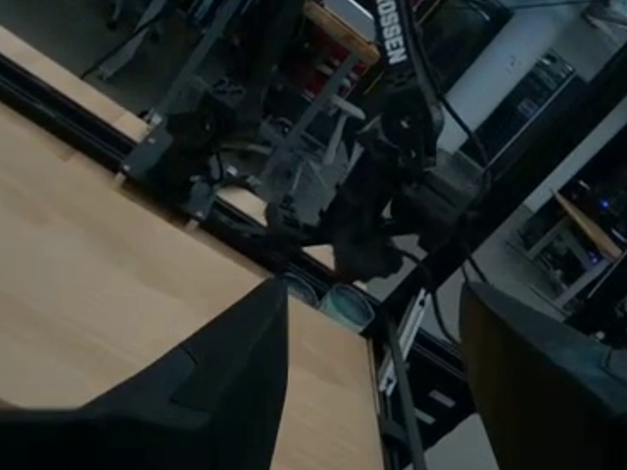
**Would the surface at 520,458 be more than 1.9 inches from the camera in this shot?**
Yes

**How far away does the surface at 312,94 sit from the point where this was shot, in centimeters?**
Approx. 303.5 centimeters

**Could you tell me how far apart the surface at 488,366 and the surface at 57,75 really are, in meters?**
Approx. 0.852 meters

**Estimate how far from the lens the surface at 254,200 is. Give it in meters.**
Approx. 0.923 meters

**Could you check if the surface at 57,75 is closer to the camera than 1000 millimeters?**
Yes

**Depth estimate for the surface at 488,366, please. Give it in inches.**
Approx. 3.6 inches

